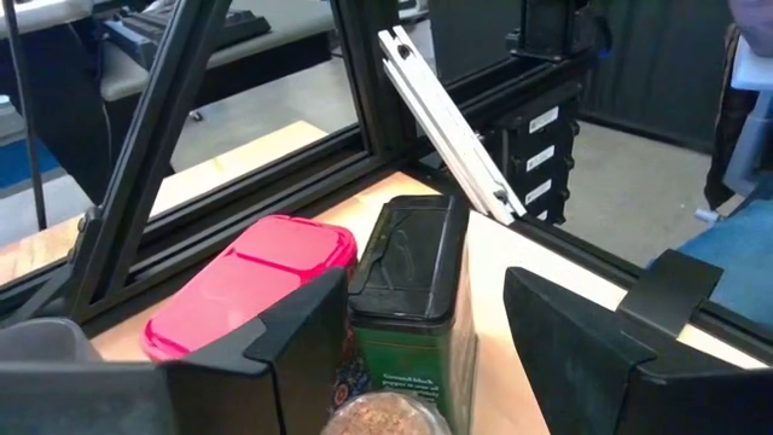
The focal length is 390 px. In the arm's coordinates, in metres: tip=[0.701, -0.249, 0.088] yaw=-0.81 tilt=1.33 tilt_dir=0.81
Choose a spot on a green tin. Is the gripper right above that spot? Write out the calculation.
Green tin: at (411, 296)
Going straight down, the gripper lands at: (425, 289)
Gap right in the picture ≈ -0.003 m
Gap up in the picture ≈ -0.002 m
Picture right, in the arm's axes = (cos(yaw), sin(yaw)) = (cos(-0.81), sin(-0.81)) = (0.689, -0.724)
Picture up, in the arm's axes = (-sin(yaw), cos(yaw)) = (0.724, 0.689)
Move = gap right × picture right + gap up × picture up = -0.003 × (0.689, -0.724) + (-0.002) × (0.724, 0.689) = (-0.004, 0.001) m
Goal = tip + move = (0.701, -0.249) + (-0.004, 0.001) = (0.697, -0.248) m
Distance to move = √((-0.004)² + 0.001²) = 0.004 m
Lined up (within 0.02 m)? 0.004 < 0.02, so yes
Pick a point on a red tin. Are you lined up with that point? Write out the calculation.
Red tin: at (246, 290)
Going straight down, the gripper lands at: (425, 289)
Gap right in the picture ≈ -0.058 m
Gap up in the picture ≈ 0.012 m
Picture right, in the arm's axes = (cos(yaw), sin(yaw)) = (cos(-0.81), sin(-0.81)) = (0.689, -0.724)
Picture up, in the arm's axes = (-sin(yaw), cos(yaw)) = (0.724, 0.689)
Move = gap right × picture right + gap up × picture up = -0.058 × (0.689, -0.724) + 0.012 × (0.724, 0.689) = (-0.031, 0.050) m
Goal = tip + move = (0.701, -0.249) + (-0.031, 0.050) = (0.670, -0.199) m
Distance to move = √((-0.031)² + 0.050²) = 0.059 m
Lined up (within 0.02 m)? 0.059 ≥ 0.02, so no
